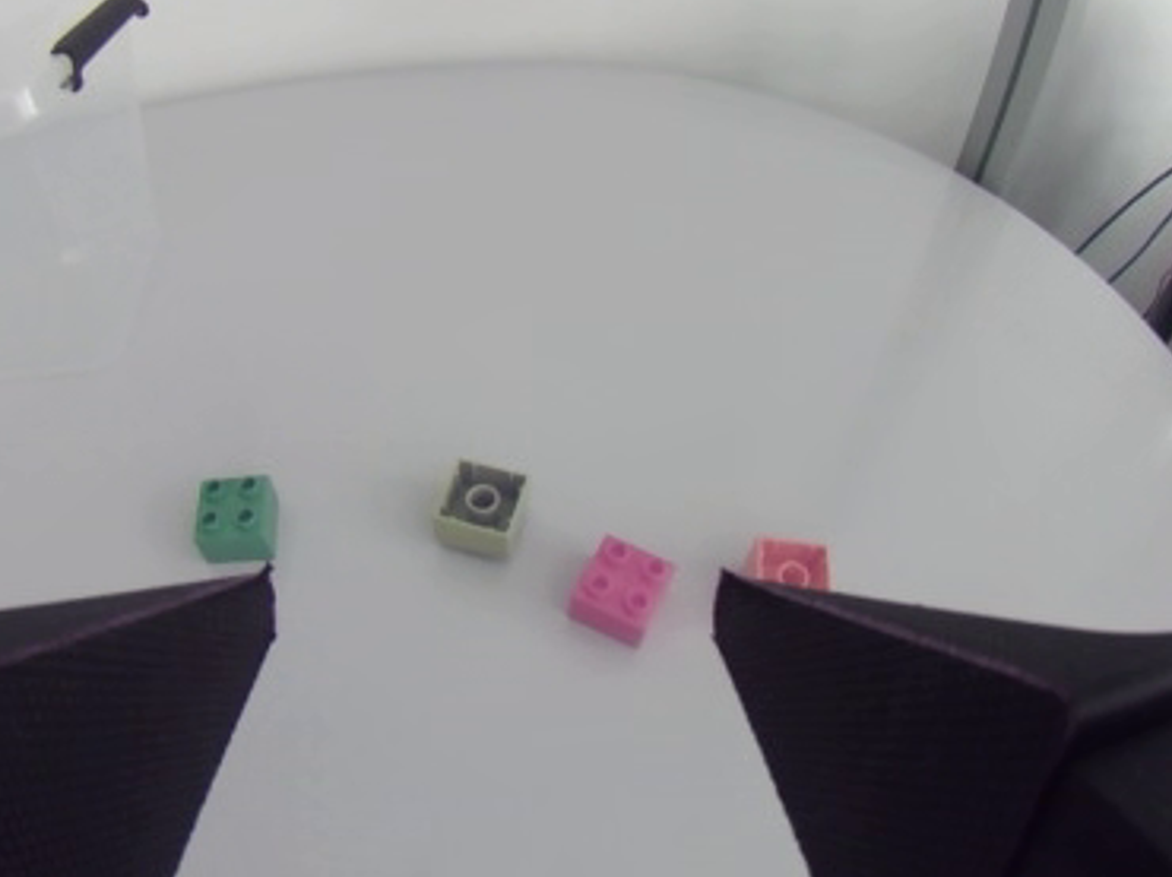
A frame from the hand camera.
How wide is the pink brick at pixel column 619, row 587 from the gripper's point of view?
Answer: 3.0 cm
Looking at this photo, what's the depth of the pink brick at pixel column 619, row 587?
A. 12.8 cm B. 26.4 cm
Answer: B
